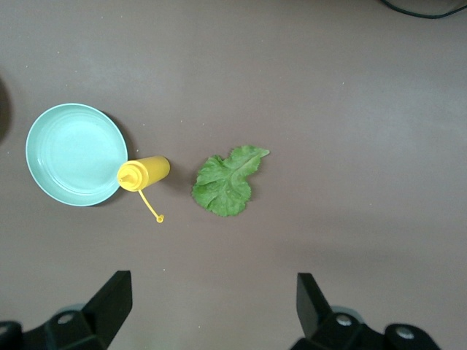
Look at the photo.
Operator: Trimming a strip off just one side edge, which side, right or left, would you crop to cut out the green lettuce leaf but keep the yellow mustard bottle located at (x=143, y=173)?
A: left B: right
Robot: B
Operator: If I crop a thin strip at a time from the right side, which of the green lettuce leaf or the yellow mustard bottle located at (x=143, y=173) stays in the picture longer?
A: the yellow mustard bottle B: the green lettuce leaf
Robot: A
